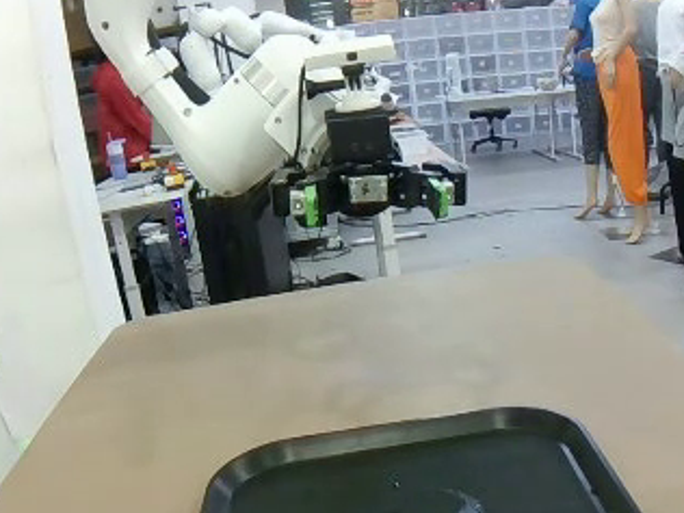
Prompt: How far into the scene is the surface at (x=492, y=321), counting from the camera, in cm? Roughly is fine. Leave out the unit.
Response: 75

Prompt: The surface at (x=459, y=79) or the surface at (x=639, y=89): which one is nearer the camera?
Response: surface at (x=639, y=89)

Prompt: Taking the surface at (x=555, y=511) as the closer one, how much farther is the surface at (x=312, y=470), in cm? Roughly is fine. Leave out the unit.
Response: 10

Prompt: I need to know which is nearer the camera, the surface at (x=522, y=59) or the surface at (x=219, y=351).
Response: surface at (x=219, y=351)

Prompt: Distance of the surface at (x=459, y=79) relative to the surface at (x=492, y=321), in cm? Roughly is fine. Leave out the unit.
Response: 514

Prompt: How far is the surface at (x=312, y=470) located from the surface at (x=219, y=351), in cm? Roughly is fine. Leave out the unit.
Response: 32

